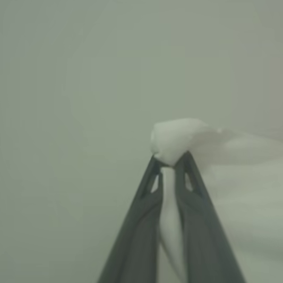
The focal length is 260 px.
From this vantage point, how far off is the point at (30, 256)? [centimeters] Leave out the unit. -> 25.6
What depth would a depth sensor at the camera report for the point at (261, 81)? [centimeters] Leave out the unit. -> 18.8
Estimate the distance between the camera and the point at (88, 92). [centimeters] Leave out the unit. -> 21.6
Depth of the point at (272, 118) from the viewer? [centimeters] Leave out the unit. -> 19.1
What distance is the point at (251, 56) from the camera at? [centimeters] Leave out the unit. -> 18.7
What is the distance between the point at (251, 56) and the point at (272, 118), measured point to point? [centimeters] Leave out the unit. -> 5.0
